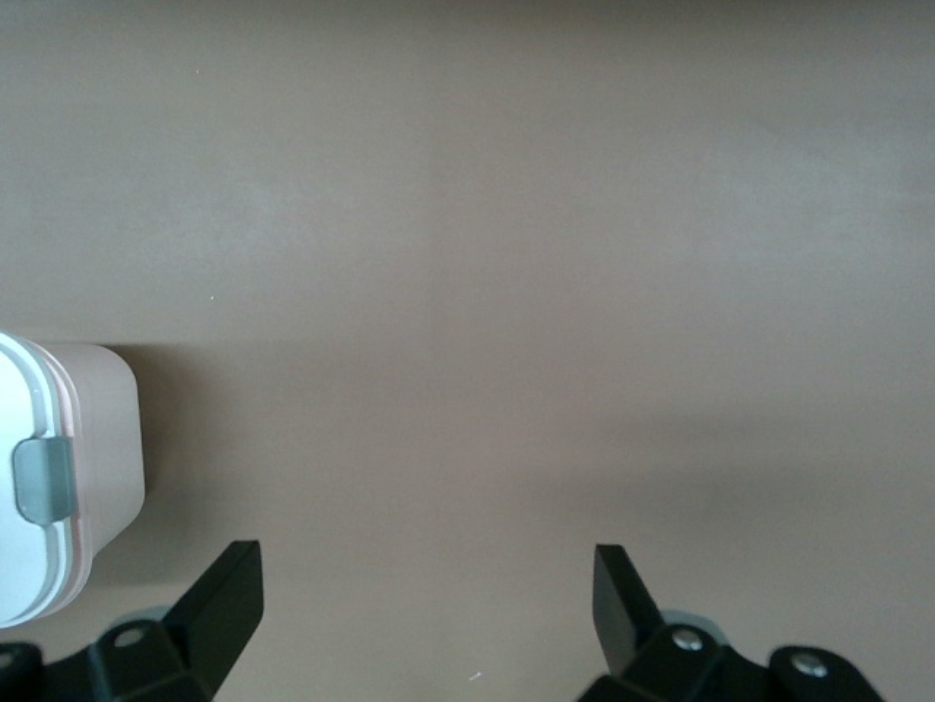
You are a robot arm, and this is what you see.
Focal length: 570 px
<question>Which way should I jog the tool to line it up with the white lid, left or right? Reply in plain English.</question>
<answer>Hmm, left.</answer>
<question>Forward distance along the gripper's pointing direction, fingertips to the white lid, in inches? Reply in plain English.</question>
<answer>10.0 inches ahead.</answer>
